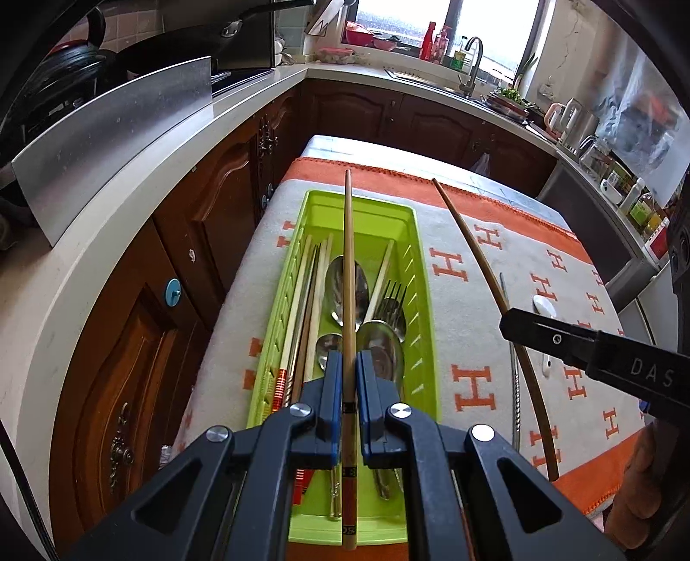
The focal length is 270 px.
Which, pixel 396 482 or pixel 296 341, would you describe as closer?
pixel 396 482

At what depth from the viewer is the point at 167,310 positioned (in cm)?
28.4

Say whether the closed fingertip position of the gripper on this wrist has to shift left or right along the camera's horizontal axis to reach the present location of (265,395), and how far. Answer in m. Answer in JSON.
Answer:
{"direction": "left", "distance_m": 0.050}

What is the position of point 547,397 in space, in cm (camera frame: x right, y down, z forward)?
(22.2, 11.5, 20.8)

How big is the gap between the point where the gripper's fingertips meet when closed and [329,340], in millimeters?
80

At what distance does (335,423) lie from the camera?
0.08 m

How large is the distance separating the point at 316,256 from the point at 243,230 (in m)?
0.36

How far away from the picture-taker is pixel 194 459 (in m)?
0.05

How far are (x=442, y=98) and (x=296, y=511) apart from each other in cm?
109.1

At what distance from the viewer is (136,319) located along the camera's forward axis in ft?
0.74

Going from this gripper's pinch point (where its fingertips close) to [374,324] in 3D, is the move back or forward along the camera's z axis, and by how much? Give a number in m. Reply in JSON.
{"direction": "forward", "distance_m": 0.059}

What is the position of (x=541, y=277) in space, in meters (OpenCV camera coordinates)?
(0.307, -0.024, 0.326)

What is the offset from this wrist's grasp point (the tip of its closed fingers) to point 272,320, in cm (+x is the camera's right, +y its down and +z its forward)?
(-4.7, -1.6, 4.1)

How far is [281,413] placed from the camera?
7.8 centimetres

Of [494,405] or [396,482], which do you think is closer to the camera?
[396,482]

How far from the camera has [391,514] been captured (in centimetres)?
13.9

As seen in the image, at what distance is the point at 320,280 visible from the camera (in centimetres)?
24.7

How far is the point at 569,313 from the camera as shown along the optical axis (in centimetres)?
29.2

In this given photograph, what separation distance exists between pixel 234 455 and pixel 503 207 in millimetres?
540

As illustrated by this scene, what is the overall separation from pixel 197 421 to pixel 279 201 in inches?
10.61

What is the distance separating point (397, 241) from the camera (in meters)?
0.30

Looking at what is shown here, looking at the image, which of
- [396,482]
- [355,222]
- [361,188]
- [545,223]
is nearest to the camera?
[396,482]

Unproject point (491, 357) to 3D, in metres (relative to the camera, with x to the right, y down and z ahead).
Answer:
(0.149, 0.065, 0.231)

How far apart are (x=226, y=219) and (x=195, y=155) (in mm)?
209

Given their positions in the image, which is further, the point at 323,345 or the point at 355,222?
the point at 355,222

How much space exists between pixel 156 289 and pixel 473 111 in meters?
1.08

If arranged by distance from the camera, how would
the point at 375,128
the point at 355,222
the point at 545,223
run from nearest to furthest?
the point at 355,222
the point at 545,223
the point at 375,128
